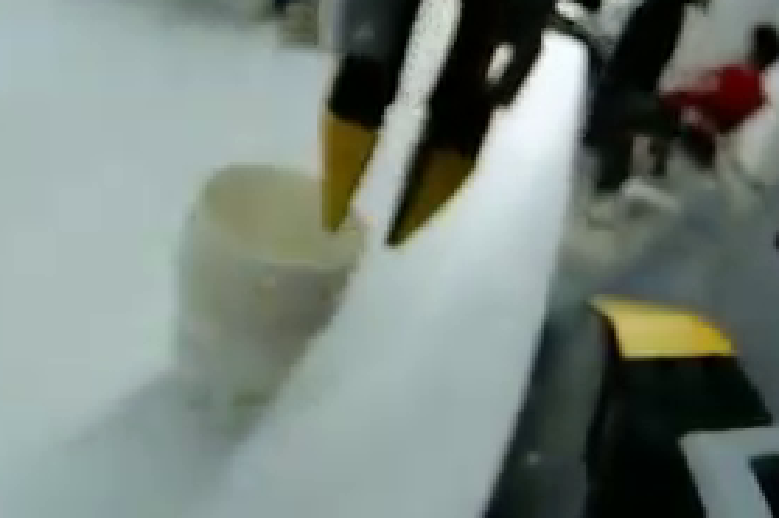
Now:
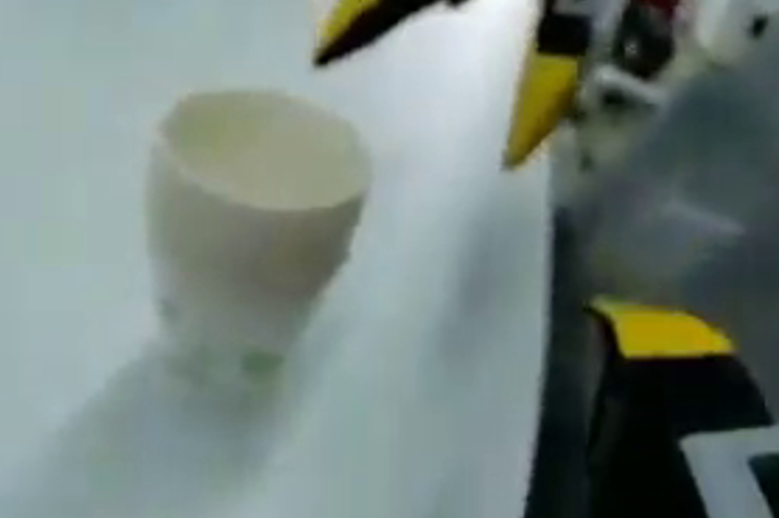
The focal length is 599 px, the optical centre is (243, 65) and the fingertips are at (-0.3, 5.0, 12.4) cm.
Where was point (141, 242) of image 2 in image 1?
[166, 284]
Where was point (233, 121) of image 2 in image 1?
[266, 191]
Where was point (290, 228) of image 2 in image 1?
[289, 284]
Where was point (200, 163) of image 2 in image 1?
[230, 224]
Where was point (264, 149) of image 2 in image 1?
[287, 218]
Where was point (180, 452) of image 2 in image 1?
[178, 461]
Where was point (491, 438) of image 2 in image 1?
[457, 483]
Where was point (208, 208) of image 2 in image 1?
[229, 263]
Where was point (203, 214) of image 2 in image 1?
[222, 266]
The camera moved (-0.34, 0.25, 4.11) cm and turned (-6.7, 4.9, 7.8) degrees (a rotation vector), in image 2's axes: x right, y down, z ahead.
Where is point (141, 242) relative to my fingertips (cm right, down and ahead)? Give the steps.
Match in image 1: (166, 284)
Lens distortion: too large to triangulate
Depth by eye ≈ 30.3 cm
Right of the camera ≈ -5.4 cm
Down from the camera ≈ 9.4 cm
From the fingertips = (right, down, depth) − fingertips = (-5.4, 9.4, 30.3) − (-0.3, 5.0, 12.4) = (-5.1, 4.4, 17.9) cm
Is that point where the fingertips would close? no
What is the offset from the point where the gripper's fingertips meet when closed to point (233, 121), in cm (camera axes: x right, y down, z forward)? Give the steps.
Match in image 1: (266, 191)
Lens distortion: small
Corrected for the turn = (266, 191) rotated by (6.7, -4.9, -7.8) degrees = (227, 119)
Parallax in x = 227 − 233 = -6 px, too small to triangulate
Depth by eye ≈ 21.2 cm
Right of the camera = (x − centre x) × depth / focal length = (233 − 243) × 21.2 / 599 = -0.4 cm
Down from the camera = (y − centre y) × depth / focal length = (121 − 65) × 21.2 / 599 = 2.0 cm
From the fingertips = (right, down, depth) − fingertips = (-0.4, 2.0, 21.2) − (-0.3, 5.0, 12.4) = (-0.1, -3.0, 8.8) cm
Is that point where the fingertips would close? no
